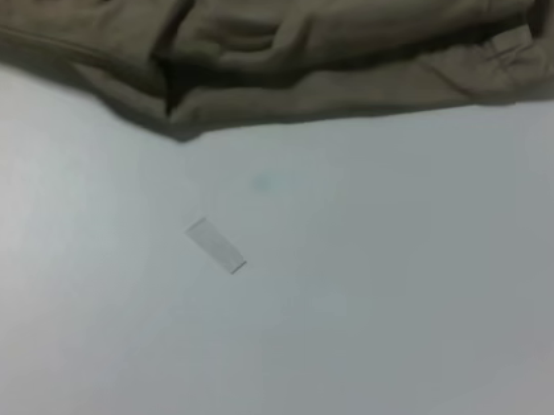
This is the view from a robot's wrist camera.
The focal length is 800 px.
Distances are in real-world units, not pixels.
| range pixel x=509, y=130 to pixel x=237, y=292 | 16.0 centimetres. |
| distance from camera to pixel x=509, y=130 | 40.6 centimetres. |
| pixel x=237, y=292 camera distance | 37.0 centimetres. |
